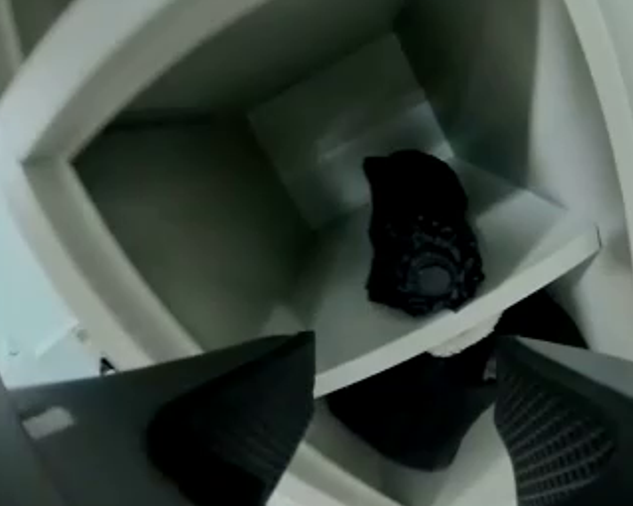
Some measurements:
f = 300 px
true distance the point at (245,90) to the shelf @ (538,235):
36.0cm
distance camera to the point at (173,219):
22.2cm
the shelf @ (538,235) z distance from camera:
17.4cm
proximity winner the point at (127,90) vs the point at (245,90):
the point at (127,90)
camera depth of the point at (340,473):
22.3cm
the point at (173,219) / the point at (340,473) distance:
22.7cm
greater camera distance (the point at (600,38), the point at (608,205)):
the point at (608,205)
